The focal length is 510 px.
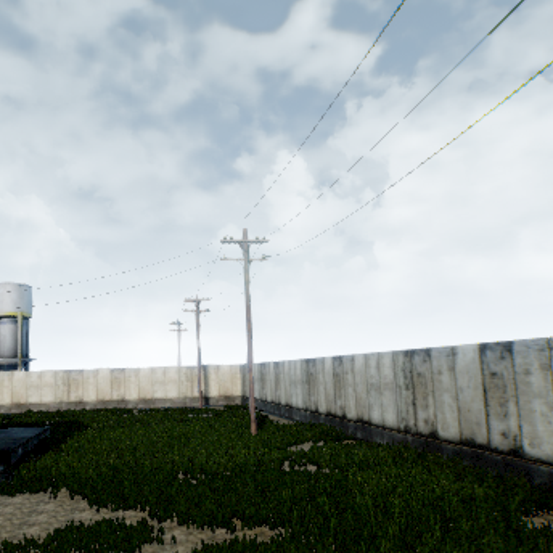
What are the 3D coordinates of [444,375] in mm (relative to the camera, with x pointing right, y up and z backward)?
(5088, -3131, -16789)

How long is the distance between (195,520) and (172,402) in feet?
119

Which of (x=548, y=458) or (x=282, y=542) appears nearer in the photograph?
(x=282, y=542)

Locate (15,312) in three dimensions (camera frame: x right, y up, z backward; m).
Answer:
(-26.26, -3.61, -48.20)

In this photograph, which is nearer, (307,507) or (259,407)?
(307,507)

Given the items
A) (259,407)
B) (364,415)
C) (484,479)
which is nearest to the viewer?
(484,479)

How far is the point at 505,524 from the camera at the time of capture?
32.4ft

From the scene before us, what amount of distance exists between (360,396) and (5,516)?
1516 centimetres

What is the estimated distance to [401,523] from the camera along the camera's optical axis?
9.85 m

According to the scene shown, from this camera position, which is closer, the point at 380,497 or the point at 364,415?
the point at 380,497

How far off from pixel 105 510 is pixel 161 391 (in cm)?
3435

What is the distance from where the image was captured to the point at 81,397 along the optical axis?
4305cm

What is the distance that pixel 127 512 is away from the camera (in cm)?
1152

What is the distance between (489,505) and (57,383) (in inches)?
1555

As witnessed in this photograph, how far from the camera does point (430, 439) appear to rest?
17420 millimetres

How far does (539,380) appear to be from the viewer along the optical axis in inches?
518

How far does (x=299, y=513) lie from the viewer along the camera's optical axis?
1035cm

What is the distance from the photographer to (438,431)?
17053 mm

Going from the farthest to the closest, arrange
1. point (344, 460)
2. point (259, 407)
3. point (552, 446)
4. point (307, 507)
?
1. point (259, 407)
2. point (344, 460)
3. point (552, 446)
4. point (307, 507)

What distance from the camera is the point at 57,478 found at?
46.3ft

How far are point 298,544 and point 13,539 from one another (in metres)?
5.70

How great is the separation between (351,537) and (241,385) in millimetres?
37995

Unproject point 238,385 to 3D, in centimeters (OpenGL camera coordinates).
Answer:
(-371, -1011, -4705)
